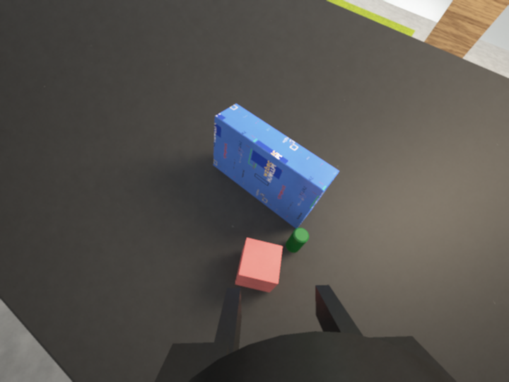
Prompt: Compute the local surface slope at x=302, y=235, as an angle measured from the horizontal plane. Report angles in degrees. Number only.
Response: 1

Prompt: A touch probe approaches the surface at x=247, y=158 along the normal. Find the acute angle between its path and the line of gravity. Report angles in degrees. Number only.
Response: 90

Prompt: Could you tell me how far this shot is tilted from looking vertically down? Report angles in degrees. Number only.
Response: 36

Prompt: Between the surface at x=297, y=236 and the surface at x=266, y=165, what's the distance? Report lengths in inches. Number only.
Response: 3.1

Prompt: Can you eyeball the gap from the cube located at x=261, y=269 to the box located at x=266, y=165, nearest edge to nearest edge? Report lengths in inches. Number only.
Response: 1.8

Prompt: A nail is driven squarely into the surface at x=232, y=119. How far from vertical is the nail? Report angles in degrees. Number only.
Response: 0

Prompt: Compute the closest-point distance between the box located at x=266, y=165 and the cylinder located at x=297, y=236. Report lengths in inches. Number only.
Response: 0.6

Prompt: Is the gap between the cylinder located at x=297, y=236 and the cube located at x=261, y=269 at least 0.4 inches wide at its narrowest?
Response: yep

